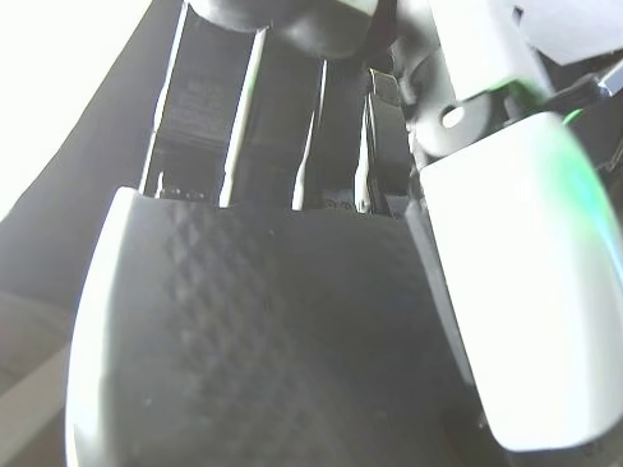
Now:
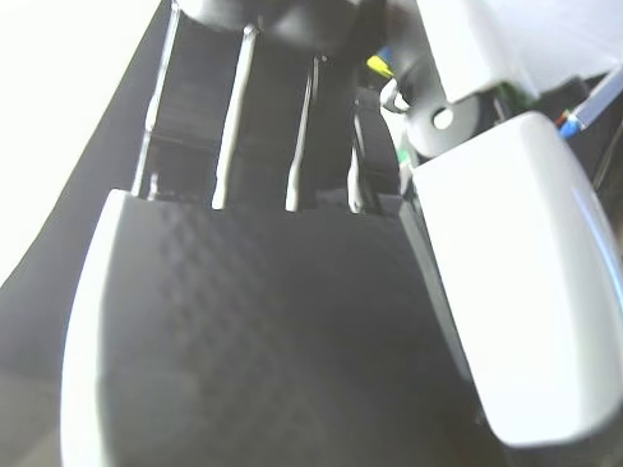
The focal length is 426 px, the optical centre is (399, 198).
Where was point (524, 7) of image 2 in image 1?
out of view
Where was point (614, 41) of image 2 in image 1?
out of view
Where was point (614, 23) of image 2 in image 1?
out of view
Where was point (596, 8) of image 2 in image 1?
out of view
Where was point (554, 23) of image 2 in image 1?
out of view
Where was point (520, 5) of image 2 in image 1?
out of view
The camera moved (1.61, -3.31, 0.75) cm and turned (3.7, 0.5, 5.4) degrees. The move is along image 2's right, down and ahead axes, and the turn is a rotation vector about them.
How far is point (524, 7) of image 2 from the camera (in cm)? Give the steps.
Match in image 1: out of view, so can't triangulate
Estimated depth ≈ 56.4 cm
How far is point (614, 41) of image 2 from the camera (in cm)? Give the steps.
Match in image 1: out of view, so can't triangulate
Estimated depth ≈ 54.0 cm
